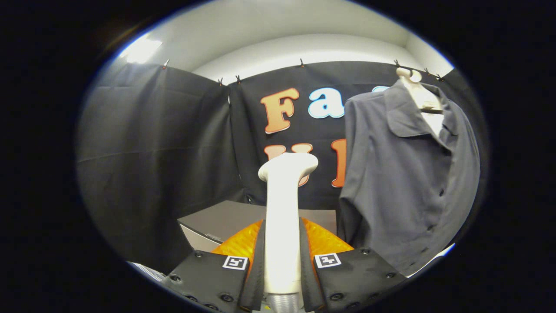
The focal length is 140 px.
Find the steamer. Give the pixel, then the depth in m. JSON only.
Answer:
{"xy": [282, 217], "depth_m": 0.113}

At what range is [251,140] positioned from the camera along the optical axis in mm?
1035

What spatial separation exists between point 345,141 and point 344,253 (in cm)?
82.9

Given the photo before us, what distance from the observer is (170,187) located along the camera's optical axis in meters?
0.558

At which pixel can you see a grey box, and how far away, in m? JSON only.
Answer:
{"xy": [217, 222], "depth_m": 0.419}

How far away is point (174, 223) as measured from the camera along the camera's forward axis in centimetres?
52.9

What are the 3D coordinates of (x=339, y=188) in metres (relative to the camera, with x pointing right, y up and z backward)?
(0.361, -0.187, -0.819)

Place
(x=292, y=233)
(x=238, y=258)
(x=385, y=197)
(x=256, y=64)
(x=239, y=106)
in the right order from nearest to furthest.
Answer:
(x=238, y=258), (x=292, y=233), (x=385, y=197), (x=239, y=106), (x=256, y=64)

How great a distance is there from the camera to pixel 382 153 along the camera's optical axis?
0.204 metres

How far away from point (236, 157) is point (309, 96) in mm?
738

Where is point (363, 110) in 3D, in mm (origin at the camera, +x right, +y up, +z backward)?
(162, 116, -230)

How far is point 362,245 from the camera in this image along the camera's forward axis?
0.183 m

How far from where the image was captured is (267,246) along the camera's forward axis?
0.296ft

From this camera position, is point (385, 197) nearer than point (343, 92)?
Yes

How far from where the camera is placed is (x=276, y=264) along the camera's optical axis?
0.074 meters

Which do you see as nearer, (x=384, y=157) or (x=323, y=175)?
(x=384, y=157)

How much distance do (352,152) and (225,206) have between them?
1.895 ft

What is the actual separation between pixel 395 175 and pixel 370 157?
6.3 cm

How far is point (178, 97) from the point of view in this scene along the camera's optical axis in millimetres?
610

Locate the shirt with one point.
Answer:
(404,174)

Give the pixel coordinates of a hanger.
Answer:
(423,98)
